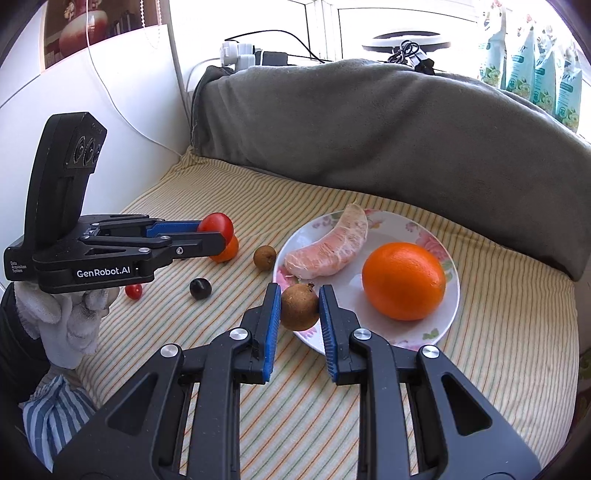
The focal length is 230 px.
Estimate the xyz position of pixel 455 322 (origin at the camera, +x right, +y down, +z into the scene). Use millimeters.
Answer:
(153, 87, 168)

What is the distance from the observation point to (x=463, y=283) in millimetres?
197

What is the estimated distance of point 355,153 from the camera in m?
0.284

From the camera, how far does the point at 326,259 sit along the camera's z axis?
211 millimetres

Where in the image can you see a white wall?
(110, 110)

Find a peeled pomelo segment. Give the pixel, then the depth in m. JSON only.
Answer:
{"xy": [328, 253], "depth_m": 0.218}

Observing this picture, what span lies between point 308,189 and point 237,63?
294mm

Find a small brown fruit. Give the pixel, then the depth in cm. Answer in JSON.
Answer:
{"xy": [265, 256], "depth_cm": 24.2}

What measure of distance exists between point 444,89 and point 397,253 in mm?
191

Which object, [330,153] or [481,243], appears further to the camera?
[330,153]

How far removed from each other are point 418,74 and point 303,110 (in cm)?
16.0

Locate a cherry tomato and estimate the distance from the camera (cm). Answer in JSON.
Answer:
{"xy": [133, 291], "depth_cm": 22.0}

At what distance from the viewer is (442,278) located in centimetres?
14.9

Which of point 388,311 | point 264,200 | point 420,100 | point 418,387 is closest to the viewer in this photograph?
point 418,387

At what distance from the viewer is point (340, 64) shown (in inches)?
8.21

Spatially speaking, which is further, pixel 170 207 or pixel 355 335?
pixel 170 207

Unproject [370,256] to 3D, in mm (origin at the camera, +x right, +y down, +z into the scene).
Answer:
(63, 20, 189)

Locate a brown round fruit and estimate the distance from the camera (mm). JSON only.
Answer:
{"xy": [300, 306], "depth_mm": 112}

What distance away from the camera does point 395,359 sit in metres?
0.066

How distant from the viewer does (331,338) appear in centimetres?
7.7

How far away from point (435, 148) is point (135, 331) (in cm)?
40.8

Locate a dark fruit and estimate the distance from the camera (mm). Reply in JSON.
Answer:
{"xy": [200, 287], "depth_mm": 220}

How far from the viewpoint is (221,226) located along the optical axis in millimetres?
172
